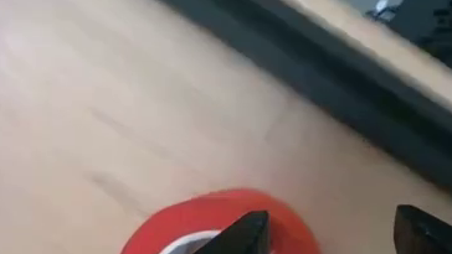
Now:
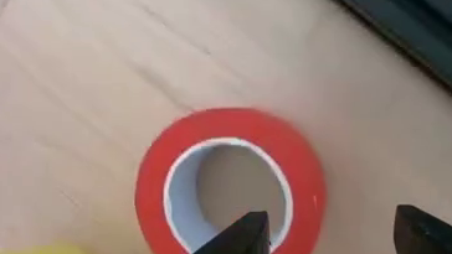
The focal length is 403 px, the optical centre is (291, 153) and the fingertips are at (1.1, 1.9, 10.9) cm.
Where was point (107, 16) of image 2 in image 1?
[58, 123]
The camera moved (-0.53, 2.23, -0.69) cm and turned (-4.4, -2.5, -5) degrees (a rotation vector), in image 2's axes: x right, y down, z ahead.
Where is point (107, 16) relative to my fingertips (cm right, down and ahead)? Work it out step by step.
Same point in image 1: (58, 123)
Lens distortion: small
Without the rotation = (58, 123) rotated by (4.4, 2.5, 5) degrees = (83, 74)
Shift in y = 74 - 16 = 58 px
Pixels from centre = 74 - 153 = -79 px
Depth = (focal length × move down - pixels from centre × move ahead) / shift = (403 × 2.23 - (-79) × (-0.69)) / 58 = (898.69 - 54.51) / 58 = 844.18 / 58 = 14.6 cm
Right of the camera = (x - centre x) × depth / focal length = (107 - 291) × 14.6 / 403 = -6.7 cm
Down from the camera = (y - centre y) × depth / focal length = (16 - 153) × 14.6 / 403 = -5.0 cm
From the fingertips = (right, down, depth) - fingertips = (-6.7, -5.0, 14.6) - (1.1, 1.9, 10.9) = (-7.8, -6.9, 3.7) cm
If I closed now, would that point be between the fingertips? no
